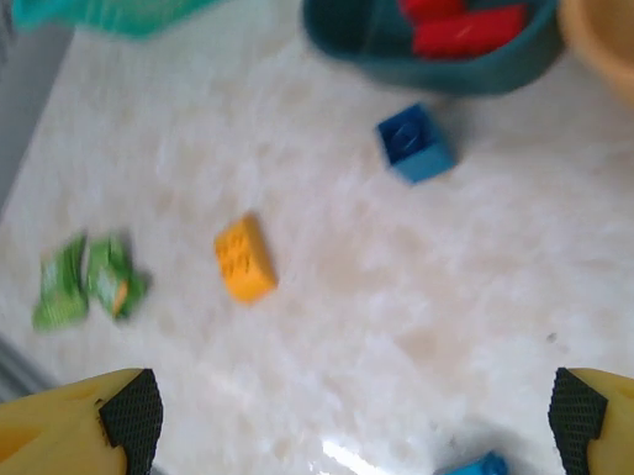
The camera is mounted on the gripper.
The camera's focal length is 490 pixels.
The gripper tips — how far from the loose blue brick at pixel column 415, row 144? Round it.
That's about 0.21 m.
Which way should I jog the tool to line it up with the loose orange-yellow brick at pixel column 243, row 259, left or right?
Left, that's it.
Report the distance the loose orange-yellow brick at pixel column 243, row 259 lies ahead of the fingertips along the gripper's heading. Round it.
Approx. 0.23 m.
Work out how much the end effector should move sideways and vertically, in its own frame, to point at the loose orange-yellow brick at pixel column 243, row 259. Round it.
Shift 0.08 m left and 0.11 m down.
